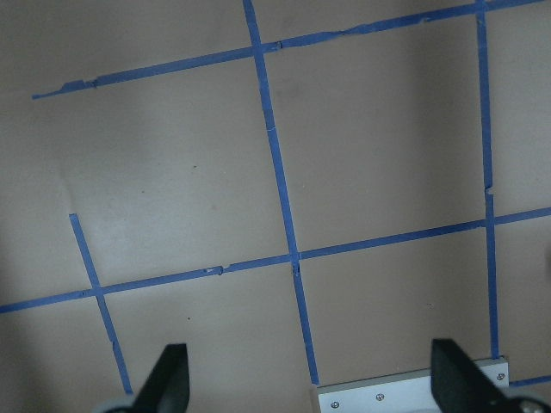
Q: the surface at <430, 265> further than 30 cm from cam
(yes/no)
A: yes
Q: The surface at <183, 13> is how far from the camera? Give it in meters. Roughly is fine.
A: 0.41 m
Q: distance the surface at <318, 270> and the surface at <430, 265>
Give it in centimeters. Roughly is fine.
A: 14 cm
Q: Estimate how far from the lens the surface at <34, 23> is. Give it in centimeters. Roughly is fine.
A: 41 cm
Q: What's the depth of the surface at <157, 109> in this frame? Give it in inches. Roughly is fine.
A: 17 in
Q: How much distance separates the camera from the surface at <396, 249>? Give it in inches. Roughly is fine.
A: 19 in
